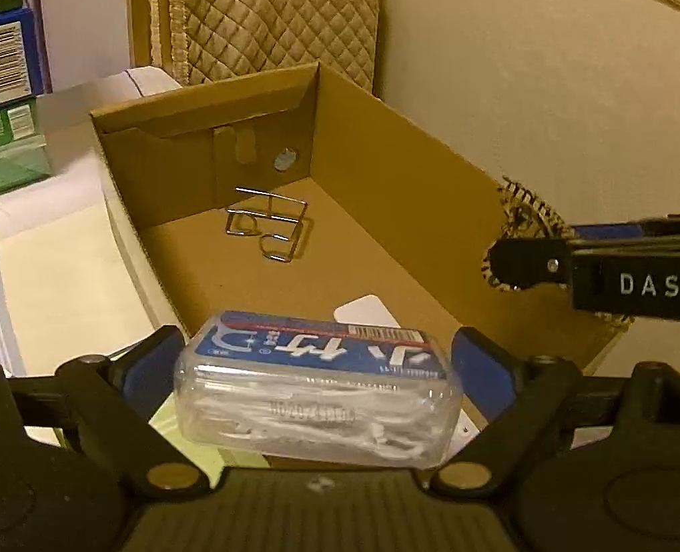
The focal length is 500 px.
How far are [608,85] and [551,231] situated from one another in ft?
1.913

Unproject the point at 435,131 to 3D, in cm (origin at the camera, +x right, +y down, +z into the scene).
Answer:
(18.8, -28.0, 93.2)

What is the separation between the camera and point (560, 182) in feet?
2.552

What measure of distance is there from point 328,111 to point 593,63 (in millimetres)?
476

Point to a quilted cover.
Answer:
(272, 3)

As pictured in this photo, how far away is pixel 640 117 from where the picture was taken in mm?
621

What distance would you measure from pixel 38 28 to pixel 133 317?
4.098 feet

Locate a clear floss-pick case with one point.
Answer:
(319,389)

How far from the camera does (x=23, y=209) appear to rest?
0.424 m

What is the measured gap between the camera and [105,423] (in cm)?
7.4

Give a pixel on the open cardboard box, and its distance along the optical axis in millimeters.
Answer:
[399, 189], 397 millimeters

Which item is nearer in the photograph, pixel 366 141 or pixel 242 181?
pixel 366 141

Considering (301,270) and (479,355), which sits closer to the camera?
(479,355)

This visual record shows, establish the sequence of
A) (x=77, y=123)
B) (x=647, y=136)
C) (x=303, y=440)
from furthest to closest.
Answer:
1. (x=647, y=136)
2. (x=77, y=123)
3. (x=303, y=440)

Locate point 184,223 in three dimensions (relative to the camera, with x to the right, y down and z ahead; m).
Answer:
(-0.142, -0.046, 0.438)

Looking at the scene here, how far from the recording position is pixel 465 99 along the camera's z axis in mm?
846

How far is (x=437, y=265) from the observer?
1.301ft

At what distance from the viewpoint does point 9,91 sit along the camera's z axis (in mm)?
370

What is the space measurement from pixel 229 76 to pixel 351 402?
67.2 centimetres

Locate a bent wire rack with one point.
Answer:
(269, 226)

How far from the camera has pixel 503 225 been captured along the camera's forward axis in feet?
1.043
